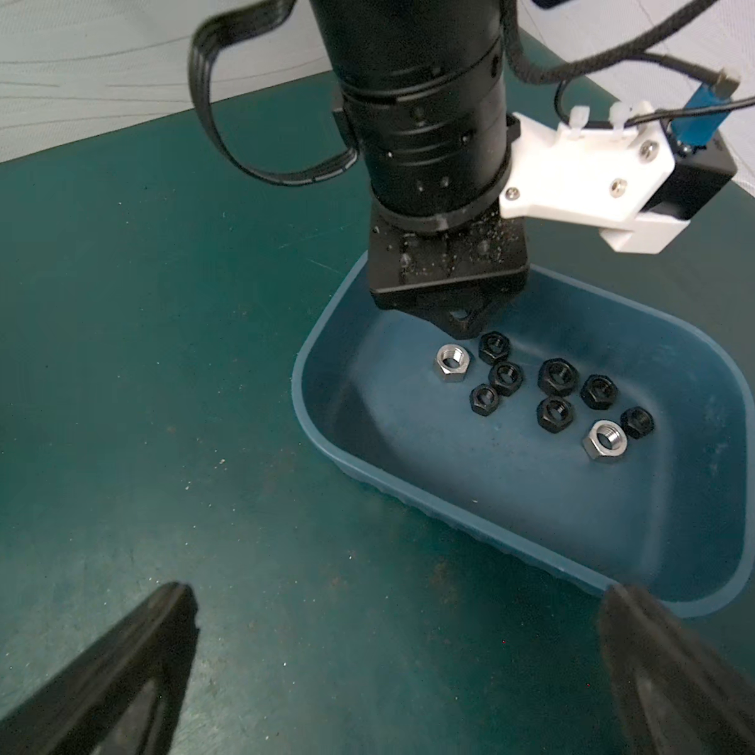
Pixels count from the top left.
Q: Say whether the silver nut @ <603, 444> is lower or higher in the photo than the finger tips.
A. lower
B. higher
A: B. higher
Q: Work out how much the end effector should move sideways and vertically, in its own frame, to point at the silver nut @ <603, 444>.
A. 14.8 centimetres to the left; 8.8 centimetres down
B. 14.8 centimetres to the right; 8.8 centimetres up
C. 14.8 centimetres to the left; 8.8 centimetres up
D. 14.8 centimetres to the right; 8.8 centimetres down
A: D. 14.8 centimetres to the right; 8.8 centimetres down
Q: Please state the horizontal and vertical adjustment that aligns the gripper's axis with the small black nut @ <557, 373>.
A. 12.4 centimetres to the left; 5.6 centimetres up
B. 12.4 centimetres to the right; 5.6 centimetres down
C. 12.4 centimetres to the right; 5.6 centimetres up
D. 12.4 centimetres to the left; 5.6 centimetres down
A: B. 12.4 centimetres to the right; 5.6 centimetres down
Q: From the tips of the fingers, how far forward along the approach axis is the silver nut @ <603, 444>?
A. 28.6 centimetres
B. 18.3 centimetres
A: B. 18.3 centimetres
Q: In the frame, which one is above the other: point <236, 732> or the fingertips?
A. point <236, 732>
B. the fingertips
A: B. the fingertips
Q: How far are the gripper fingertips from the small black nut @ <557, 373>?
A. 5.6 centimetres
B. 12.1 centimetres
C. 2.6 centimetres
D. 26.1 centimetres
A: D. 26.1 centimetres
